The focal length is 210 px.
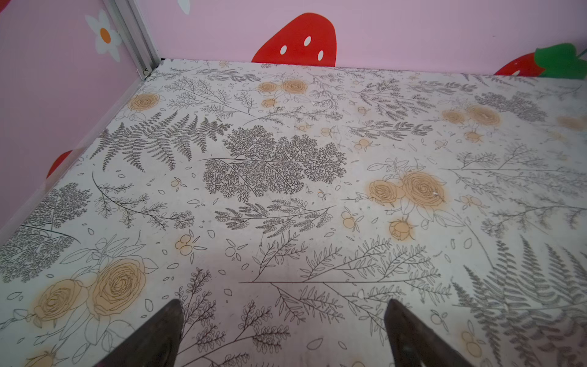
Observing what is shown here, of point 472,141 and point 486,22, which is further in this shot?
point 486,22

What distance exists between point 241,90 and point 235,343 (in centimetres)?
29.4

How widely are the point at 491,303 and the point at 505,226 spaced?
0.248 ft

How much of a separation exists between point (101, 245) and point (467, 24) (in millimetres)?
552

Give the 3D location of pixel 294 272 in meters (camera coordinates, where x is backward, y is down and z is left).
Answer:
(-0.162, 0.059, -0.007)

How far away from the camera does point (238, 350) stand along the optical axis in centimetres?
13.5

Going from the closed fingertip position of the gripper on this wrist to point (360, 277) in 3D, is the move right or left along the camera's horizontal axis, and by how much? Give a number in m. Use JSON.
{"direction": "right", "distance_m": 0.060}

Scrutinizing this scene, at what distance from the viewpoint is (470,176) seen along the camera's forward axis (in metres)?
0.22

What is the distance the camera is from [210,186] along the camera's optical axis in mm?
208

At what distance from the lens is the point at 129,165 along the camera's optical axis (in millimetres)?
224

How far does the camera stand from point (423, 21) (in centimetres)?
32.6

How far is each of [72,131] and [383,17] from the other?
48.7cm

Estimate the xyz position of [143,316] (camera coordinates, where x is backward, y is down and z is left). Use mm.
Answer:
(-145, 82, 100)

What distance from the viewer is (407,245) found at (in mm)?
175

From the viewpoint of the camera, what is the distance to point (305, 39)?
1.178 feet

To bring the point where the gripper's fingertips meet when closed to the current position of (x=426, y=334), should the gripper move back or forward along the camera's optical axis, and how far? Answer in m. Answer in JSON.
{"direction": "back", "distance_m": 0.024}

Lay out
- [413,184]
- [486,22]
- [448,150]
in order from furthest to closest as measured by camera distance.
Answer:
[486,22] > [448,150] > [413,184]

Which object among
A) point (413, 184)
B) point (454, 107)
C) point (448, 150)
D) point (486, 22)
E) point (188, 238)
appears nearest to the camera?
point (188, 238)

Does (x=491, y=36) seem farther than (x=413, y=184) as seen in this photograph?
Yes

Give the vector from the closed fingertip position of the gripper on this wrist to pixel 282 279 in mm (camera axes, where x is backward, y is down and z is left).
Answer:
(-65, 12, 1)

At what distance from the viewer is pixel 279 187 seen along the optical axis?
0.685ft

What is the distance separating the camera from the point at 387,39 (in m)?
0.35

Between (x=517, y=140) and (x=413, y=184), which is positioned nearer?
(x=413, y=184)

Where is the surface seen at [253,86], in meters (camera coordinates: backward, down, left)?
(-0.315, -0.153, 0.048)

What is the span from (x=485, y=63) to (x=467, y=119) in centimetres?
18.9

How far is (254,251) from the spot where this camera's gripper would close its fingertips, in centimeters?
8.1

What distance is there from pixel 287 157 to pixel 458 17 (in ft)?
1.17
